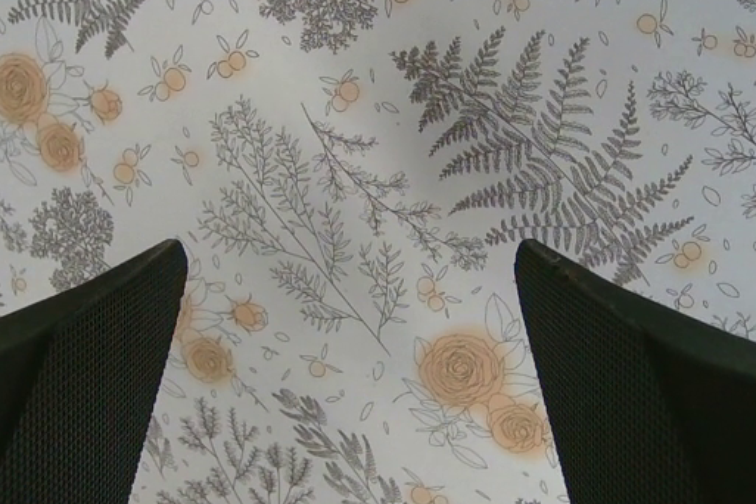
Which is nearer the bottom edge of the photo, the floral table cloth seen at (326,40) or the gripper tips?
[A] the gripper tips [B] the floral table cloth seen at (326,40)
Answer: A
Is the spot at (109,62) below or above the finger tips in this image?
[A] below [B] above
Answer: B
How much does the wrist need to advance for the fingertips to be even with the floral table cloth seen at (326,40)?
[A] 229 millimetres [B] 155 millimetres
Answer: B
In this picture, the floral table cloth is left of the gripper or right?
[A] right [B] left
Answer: B
